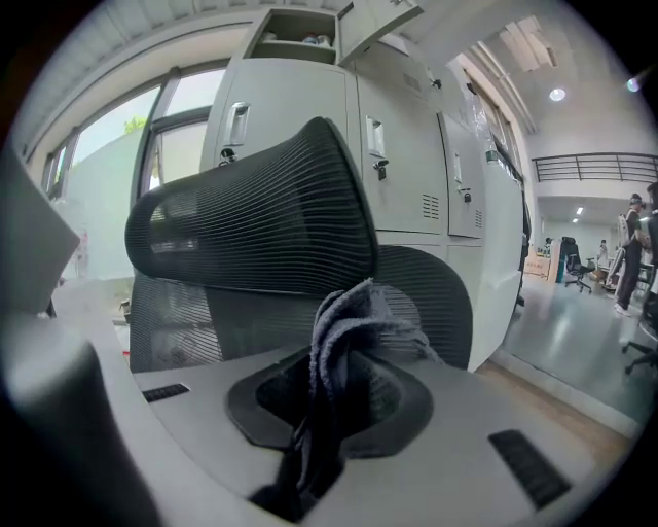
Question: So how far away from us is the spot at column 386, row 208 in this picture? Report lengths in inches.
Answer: Around 13.0 in.

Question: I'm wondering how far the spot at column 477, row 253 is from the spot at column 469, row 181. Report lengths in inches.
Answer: Looks like 10.9 in.

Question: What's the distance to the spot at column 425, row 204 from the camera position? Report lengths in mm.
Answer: Its depth is about 365 mm.

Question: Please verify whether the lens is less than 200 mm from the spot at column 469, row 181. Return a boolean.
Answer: false

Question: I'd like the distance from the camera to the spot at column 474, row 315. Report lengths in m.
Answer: The depth is 0.560 m.

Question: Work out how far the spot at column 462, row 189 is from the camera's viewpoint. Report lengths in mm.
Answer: Looks like 401 mm.

